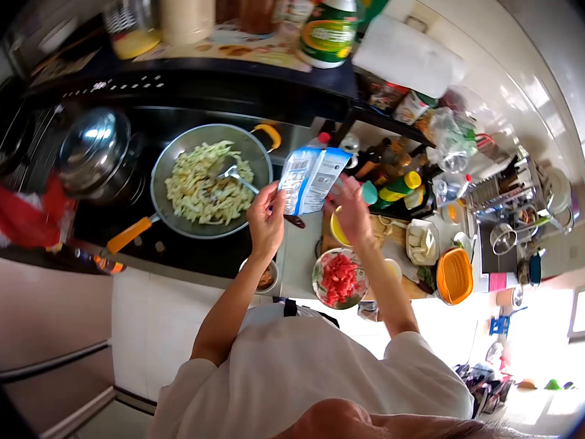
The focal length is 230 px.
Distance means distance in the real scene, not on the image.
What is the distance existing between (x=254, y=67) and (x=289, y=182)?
0.672 ft

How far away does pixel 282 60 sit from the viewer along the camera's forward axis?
0.909 ft

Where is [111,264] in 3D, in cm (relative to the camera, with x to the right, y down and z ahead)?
(-117.3, 29.9, 107.9)

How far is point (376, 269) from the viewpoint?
0.440 m

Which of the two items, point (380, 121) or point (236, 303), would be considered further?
point (380, 121)

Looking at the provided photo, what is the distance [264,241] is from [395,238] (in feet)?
2.060

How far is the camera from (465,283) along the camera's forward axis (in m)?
0.805

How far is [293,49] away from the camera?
292 millimetres

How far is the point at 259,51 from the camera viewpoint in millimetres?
278

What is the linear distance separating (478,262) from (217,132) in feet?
4.638

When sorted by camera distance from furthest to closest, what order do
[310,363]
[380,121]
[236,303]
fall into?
1. [380,121]
2. [236,303]
3. [310,363]

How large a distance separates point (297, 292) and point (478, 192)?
1.037 metres

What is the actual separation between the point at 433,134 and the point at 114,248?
86.7 centimetres

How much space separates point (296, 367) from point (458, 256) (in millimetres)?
933

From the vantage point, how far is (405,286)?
77.9cm

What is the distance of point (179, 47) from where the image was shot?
0.834 ft

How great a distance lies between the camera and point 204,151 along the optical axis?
64.5 centimetres

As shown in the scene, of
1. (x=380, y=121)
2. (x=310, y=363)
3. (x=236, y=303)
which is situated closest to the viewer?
(x=310, y=363)

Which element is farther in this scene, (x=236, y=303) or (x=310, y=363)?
(x=236, y=303)

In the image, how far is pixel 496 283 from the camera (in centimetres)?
92.9

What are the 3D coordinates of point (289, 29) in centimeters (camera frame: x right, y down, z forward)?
(-0.9, -36.2, 31.5)

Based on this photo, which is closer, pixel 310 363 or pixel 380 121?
pixel 310 363

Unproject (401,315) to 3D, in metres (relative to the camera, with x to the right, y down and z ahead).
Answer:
(0.226, 0.201, 0.399)
